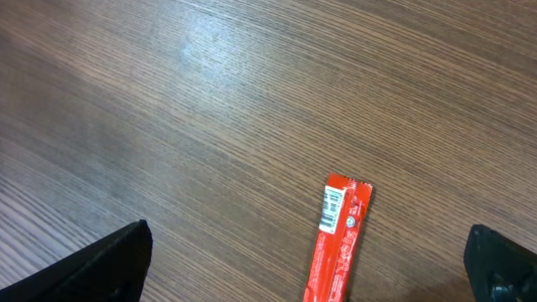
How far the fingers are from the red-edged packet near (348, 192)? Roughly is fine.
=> 6 inches.
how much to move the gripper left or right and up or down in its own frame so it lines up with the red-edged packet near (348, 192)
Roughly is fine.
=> Right by 1 inch and down by 3 inches.
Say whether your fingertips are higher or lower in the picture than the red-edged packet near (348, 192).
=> In the picture, the fingertips appear lower than the red-edged packet near (348, 192).
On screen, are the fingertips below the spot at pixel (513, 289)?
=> No.
